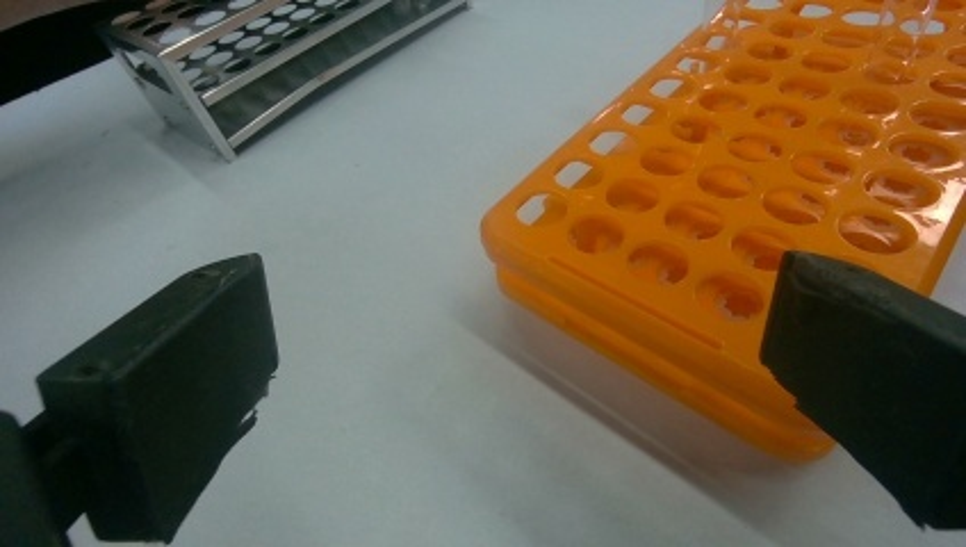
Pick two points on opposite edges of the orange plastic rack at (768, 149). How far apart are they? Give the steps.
Actual span ≈ 12.8 cm
Opposite edges: (633, 84), (936, 273)
Span in the image = sqrt((936 - 633)^2 + (273 - 84)^2) = 357 px
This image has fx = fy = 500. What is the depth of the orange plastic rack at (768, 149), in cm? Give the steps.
Depth = focal length * actual span / span in the image = 500 * 12.8 / 357 = 17.9 cm
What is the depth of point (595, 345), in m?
0.173
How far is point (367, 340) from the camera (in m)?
0.209
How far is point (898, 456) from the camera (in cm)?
6.4
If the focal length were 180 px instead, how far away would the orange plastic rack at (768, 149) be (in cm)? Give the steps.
Depth = focal length * actual span / span in the image = 180 * 12.8 / 357 = 6.5 cm
